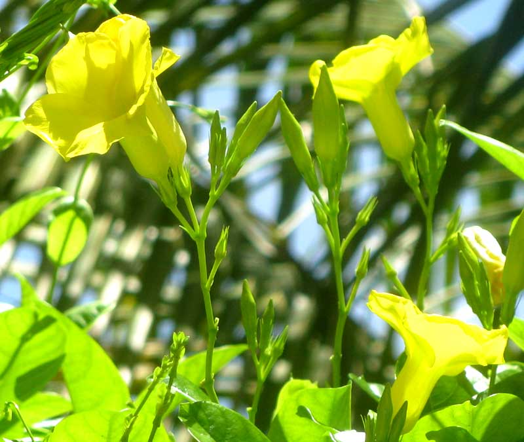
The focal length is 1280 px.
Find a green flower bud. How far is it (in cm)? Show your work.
Location: (326, 120)
Endpoints: (323, 65), (327, 162)
Size in pixels = √((327 - 323)² + (162 - 65)²) = 97 px
Physical size ≈ 3.6 cm
Depth = focal length · physical size / size in pixels = 1280 · 3.6 / 97 = 47.5 cm
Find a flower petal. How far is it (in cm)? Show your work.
Location: (433, 349)
Endpoints: (371, 310), (502, 359)
Size in pixels = √((502 - 371)² + (359 - 310)²) = 140 px
Physical size ≈ 4.5 cm
Depth = focal length · physical size / size in pixels = 1280 · 4.5 / 140 = 41.1 cm
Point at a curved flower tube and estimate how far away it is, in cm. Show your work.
Location: (111, 99)
Endpoints: (67, 43), (172, 192)
Size in pixels = √((172 - 67)² + (192 - 43)²) = 182 px
Physical size ≈ 6.4 cm
Depth = focal length · physical size / size in pixels = 1280 · 6.4 / 182 = 45.0 cm
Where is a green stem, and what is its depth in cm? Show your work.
Location: (205, 291)
Endpoints: (211, 190), (213, 401)
Size in pixels = √((213 - 211)² + (401 - 190)²) = 211 px
Physical size ≈ 7.2 cm
Depth = focal length · physical size / size in pixels = 1280 · 7.2 / 211 = 43.7 cm
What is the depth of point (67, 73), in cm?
44.6
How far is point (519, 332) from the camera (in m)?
0.460
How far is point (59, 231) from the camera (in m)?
0.581
